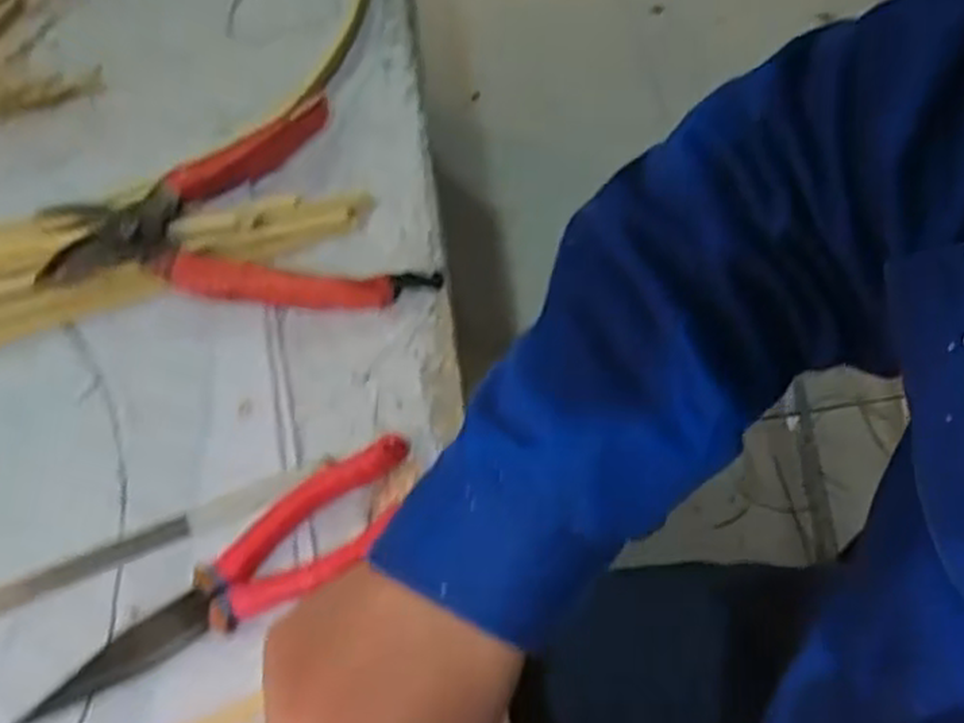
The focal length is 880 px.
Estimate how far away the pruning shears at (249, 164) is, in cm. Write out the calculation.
Edges: (37, 274), (441, 286)
Physical span across the line of sight ≈ 21.6 cm
Span in the image = sqrt((441 - 37)^2 + (286 - 274)^2) = 404 px
Depth = focal length * physical span / span in the image = 880 * 21.6 / 404 = 47.0 cm
